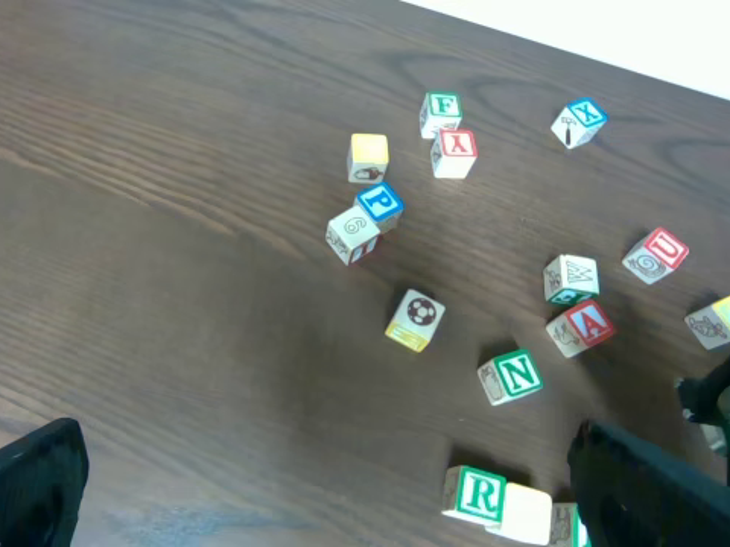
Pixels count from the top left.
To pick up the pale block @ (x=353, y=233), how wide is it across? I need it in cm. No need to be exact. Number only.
4
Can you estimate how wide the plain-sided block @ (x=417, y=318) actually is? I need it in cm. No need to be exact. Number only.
3
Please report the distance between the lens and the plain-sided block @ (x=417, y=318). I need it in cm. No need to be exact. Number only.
35
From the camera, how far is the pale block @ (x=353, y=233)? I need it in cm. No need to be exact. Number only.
38
